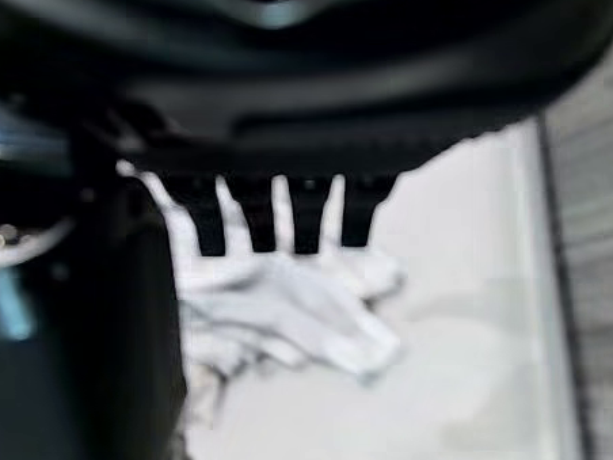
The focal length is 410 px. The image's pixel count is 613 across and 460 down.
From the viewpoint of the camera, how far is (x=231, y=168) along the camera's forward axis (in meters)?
0.080

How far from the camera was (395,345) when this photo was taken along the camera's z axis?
1.167ft

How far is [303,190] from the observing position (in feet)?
0.443

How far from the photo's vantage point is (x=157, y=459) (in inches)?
3.15

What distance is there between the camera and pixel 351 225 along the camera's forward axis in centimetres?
13.4

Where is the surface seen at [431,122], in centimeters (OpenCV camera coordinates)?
(1.9, -1.6, 6.3)

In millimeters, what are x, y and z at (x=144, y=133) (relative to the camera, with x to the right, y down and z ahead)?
(-25, -15, 64)

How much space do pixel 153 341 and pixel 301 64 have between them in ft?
0.187

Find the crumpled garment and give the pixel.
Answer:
(300, 319)

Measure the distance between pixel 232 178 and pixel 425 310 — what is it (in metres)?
0.297

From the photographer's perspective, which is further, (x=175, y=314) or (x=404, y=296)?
(x=404, y=296)

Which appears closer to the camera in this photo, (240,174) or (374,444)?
(240,174)

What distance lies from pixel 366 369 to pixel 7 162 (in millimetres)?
348

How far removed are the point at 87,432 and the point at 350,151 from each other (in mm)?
64

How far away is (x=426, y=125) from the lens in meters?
0.063

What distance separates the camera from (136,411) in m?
0.072

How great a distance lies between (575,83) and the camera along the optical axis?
2.58 inches

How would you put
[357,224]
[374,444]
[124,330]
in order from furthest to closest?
[374,444]
[357,224]
[124,330]
